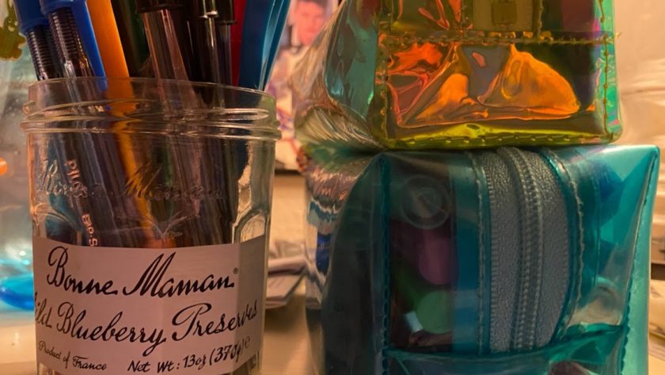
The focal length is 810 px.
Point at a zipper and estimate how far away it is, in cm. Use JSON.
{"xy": [524, 250], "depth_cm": 25.6}
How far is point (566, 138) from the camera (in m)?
0.26
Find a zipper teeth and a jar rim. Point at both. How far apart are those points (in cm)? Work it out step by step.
Zipper teeth: pixel (527, 247), depth ≈ 25.6 cm
Jar rim: pixel (148, 108), depth ≈ 24.7 cm
Difference across the image ≈ 12.5 cm
Depth difference = 25.6 - 24.7 = 0.9 cm
Straight-line distance = √(difference across the image² + depth difference²) = √(12.5² + 0.9²) = 12.5 cm
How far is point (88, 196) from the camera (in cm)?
25.0
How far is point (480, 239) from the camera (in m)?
0.25
